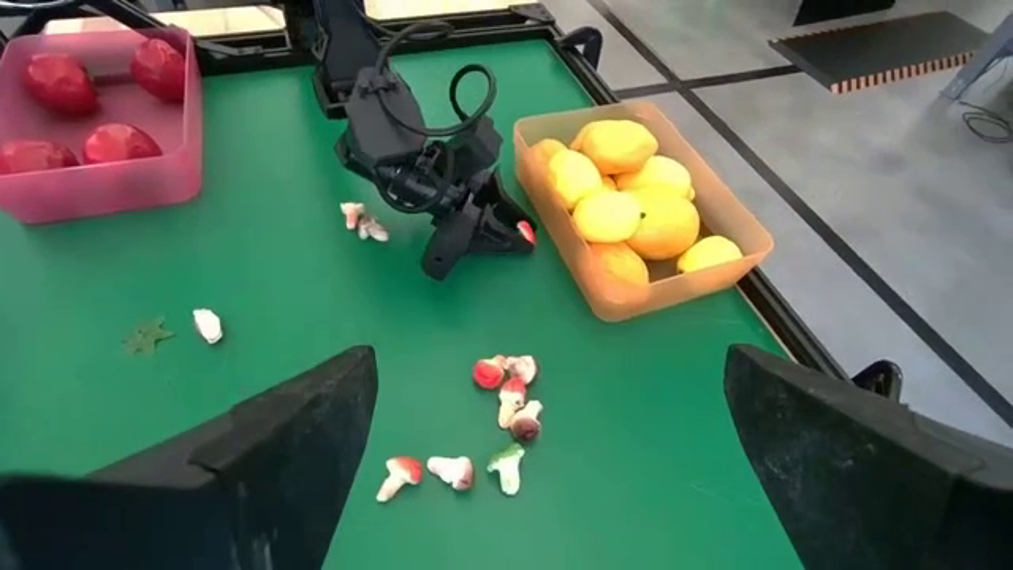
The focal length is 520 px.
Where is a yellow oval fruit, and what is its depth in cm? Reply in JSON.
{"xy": [716, 250], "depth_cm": 50.7}
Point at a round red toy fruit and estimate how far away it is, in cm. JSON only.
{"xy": [117, 141], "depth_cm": 51.9}
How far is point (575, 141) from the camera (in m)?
0.584
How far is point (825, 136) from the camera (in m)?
2.321
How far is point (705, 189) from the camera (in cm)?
56.4
